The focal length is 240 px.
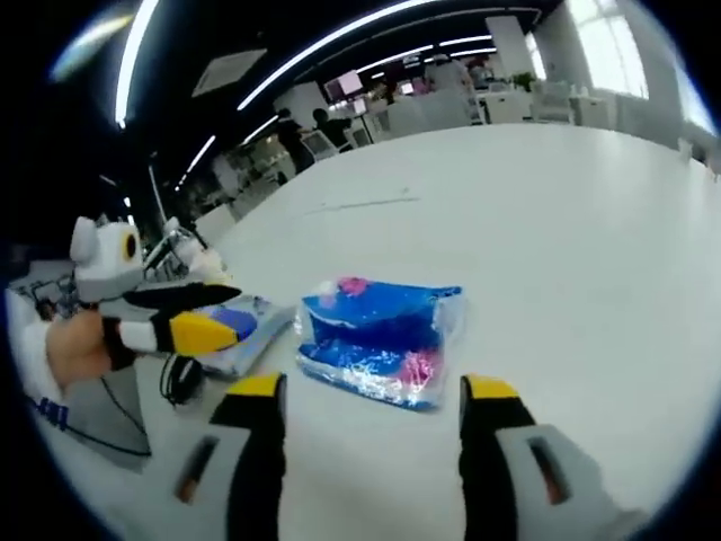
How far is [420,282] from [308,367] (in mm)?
134

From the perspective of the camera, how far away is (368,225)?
357mm

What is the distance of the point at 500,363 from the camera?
0.140 meters

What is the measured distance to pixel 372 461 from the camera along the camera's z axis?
0.395 feet

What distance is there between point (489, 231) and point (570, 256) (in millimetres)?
101

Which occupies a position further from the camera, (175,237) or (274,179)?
(274,179)

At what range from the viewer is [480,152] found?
0.449 m

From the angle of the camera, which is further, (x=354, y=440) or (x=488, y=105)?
(x=488, y=105)

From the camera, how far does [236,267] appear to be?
0.460 metres

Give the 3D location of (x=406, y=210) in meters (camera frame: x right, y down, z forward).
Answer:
(0.055, -0.099, 0.352)

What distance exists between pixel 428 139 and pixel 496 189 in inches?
20.13

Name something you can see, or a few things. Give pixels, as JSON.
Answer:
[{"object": "Deeyeo pack", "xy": [242, 329]}, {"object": "dark cable", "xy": [175, 378]}]

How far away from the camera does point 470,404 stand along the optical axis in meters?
0.071

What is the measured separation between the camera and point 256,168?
4.522 meters

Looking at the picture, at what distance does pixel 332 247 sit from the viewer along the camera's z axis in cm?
34.9

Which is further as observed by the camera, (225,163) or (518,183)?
(225,163)

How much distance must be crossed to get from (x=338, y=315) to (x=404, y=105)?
1.293m

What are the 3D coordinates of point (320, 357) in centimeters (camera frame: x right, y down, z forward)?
(-4.4, 7.4, 19.6)
